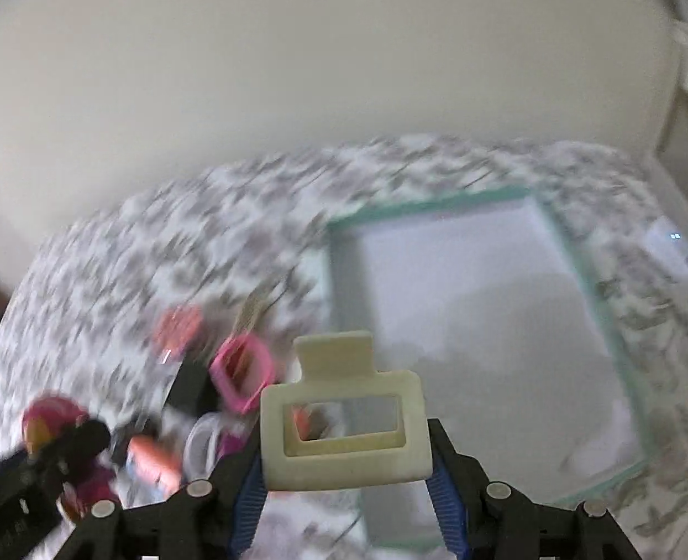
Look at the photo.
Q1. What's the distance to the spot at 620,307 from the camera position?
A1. 25.3 cm

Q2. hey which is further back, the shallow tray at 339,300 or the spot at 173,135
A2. the spot at 173,135

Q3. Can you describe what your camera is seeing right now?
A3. My gripper is holding a cream piece with a rectangular opening above a floral-patterned surface, with a white tray edged in teal on the right and a cluster of small colourful items on the left.

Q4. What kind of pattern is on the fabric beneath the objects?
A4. Grey and white floral

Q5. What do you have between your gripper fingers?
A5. A cream piece with a rectangular opening

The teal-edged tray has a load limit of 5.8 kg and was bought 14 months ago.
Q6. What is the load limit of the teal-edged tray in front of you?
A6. 5.8 kg

